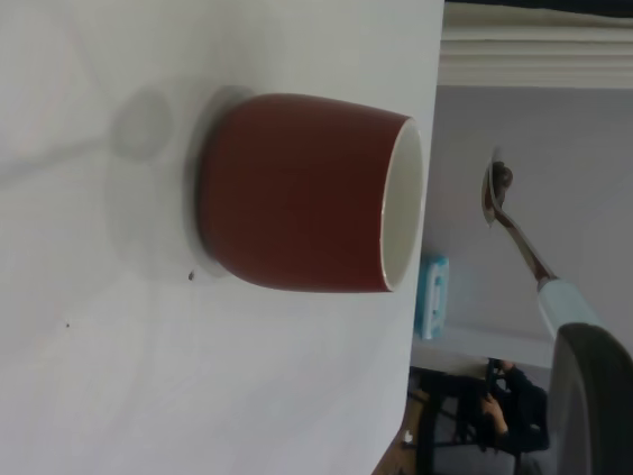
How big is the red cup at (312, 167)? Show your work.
Physical size ≈ 8.9 cm
Endpoints: (298, 291), (320, 98)
Apparent size = √((320 - 298)² + (291 - 98)²) = 194 px
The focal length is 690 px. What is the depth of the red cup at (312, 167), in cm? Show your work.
Depth = focal length × physical size / apparent size = 690 × 8.9 / 194 = 31.7 cm
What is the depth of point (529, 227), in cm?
153.1
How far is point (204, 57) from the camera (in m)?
0.306
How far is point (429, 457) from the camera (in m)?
4.313
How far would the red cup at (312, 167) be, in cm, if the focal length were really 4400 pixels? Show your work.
Depth = focal length × physical size / apparent size = 4400 × 8.9 / 194 = 201.9 cm
